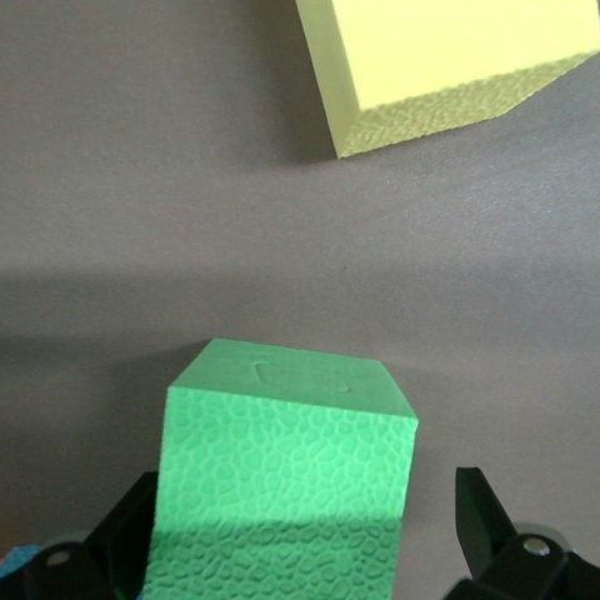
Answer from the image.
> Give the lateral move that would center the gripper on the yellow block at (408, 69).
right: 2.5 cm
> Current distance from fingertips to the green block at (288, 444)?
about 5.8 cm
